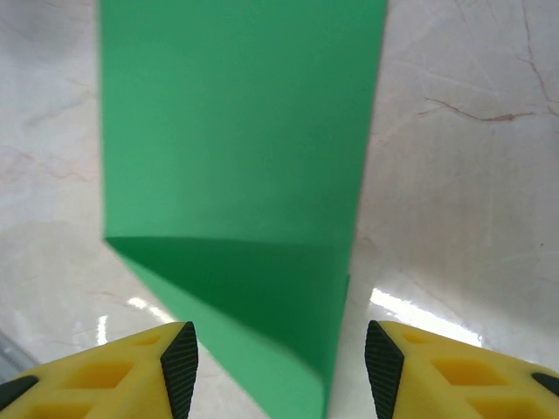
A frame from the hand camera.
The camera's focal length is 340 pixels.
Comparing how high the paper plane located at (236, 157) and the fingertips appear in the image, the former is higher.
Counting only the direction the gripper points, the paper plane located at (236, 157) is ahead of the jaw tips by 7.1 centimeters.
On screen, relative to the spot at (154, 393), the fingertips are higher.
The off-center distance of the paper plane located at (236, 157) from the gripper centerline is 1.8 centimeters left.
